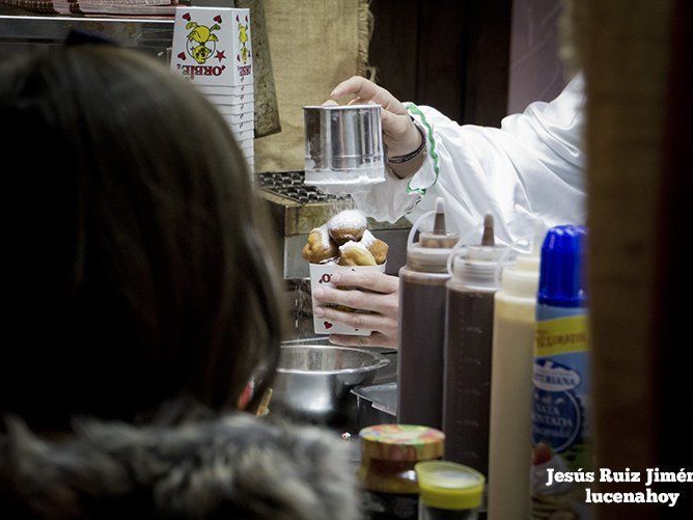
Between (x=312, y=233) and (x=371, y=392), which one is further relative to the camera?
(x=312, y=233)

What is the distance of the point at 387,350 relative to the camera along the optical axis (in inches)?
82.4

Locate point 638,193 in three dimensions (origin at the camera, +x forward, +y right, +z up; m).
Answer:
(0.61, 0.19, 0.04)

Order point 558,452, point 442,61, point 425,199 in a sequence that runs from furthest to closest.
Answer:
1. point 442,61
2. point 425,199
3. point 558,452

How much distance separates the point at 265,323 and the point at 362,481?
0.31m

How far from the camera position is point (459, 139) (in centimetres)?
270

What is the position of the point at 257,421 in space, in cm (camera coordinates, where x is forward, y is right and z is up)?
(76, -7, -13)

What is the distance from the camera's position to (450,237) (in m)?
1.23

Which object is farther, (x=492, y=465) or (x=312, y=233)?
(x=312, y=233)

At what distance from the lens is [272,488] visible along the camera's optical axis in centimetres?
69

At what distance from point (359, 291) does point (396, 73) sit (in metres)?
2.43

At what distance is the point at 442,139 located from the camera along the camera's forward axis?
8.73 feet

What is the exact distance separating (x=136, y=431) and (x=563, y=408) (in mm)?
499

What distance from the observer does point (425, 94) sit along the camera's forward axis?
14.4 feet

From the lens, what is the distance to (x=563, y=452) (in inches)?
39.8

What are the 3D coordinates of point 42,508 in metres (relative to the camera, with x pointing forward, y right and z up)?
(0.66, -0.22, -0.18)

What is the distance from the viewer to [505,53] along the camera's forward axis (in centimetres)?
441

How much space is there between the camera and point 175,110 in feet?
2.50

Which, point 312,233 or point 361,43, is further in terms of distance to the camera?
point 361,43

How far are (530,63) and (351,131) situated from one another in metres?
2.67

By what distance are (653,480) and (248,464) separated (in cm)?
29

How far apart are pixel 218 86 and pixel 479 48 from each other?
2647 millimetres

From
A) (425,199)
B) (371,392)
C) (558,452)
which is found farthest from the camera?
(425,199)
